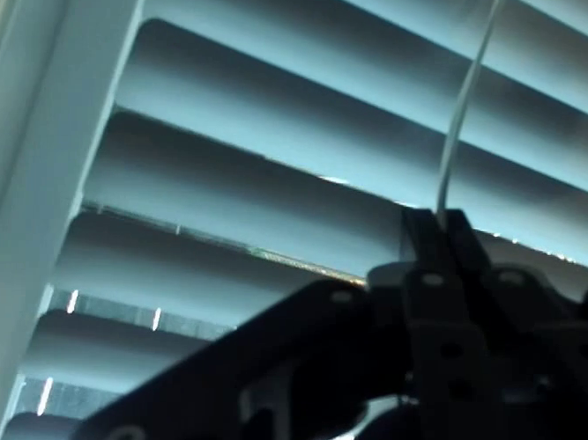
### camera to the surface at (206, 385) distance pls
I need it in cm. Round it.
Maybe 10 cm.

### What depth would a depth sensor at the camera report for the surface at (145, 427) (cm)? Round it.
I'd estimate 9 cm.

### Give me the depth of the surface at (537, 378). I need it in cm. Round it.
Its depth is about 10 cm.

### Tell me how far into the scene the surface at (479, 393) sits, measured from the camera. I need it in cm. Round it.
I'd estimate 9 cm.

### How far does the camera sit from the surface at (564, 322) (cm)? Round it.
11 cm or so.

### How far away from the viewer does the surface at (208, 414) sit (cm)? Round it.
9 cm from the camera.

